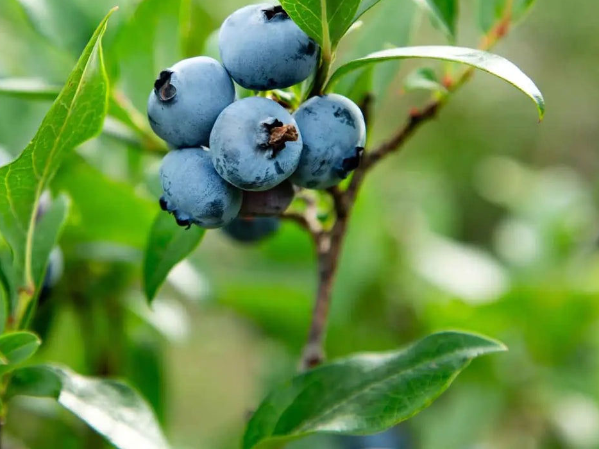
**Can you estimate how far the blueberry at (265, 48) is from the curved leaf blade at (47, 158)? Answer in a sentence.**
A straight line from the curved leaf blade at (47, 158) to the blueberry at (265, 48) would be 3.4 cm long.

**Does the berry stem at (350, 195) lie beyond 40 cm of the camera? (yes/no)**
no

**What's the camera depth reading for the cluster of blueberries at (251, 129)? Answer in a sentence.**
Measured from the camera, the cluster of blueberries at (251, 129) is 16.0 cm away.

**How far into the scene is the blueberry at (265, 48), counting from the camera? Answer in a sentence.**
The blueberry at (265, 48) lies at roughly 16.3 cm from the camera.

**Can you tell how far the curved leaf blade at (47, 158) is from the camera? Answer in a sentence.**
The curved leaf blade at (47, 158) is at a depth of 17.2 cm.

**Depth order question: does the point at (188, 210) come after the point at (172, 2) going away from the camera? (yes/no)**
no

